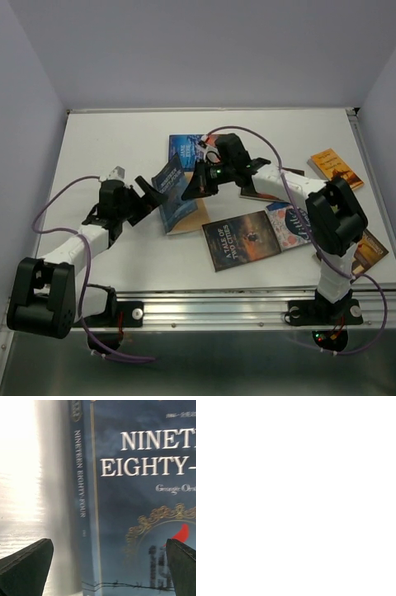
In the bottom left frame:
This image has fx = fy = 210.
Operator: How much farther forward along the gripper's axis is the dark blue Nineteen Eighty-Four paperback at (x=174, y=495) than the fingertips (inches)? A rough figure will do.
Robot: 1 inch
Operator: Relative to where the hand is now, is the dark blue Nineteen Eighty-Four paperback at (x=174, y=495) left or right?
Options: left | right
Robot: right
